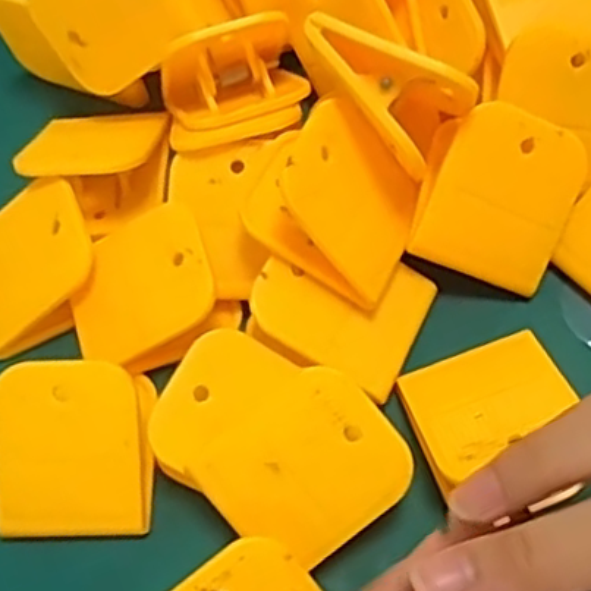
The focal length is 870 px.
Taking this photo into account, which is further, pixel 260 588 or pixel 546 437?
pixel 260 588

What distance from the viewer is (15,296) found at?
1.039 feet

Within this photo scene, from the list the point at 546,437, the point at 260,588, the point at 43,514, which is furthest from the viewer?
the point at 43,514

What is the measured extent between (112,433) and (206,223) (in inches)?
3.04

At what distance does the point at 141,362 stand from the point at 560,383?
0.446 ft

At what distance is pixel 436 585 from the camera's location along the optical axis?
0.17 meters

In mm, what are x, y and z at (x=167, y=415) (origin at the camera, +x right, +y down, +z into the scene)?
(-39, 37, 268)

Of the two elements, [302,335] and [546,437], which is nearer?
[546,437]

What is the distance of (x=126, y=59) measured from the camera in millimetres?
318

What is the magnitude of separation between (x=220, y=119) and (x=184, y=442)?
0.389 ft

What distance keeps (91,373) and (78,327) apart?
0.03 meters

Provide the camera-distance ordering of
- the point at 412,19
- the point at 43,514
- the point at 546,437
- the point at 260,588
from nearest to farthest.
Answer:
the point at 546,437, the point at 260,588, the point at 43,514, the point at 412,19

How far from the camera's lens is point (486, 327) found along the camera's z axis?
29.2cm

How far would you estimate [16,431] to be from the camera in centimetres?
27.9

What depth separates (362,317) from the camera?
0.931 feet

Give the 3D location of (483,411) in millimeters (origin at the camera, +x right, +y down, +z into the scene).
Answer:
(57, 35, 262)

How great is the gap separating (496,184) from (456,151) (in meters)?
0.02

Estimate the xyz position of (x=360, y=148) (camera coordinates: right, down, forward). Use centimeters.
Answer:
(2.1, -4.7, 27.8)

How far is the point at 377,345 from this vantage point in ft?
0.93

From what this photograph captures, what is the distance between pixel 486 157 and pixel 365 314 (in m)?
0.06

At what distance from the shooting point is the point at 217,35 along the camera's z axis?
30.8cm

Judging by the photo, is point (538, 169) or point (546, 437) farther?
point (538, 169)

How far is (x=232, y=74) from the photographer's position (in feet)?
1.07
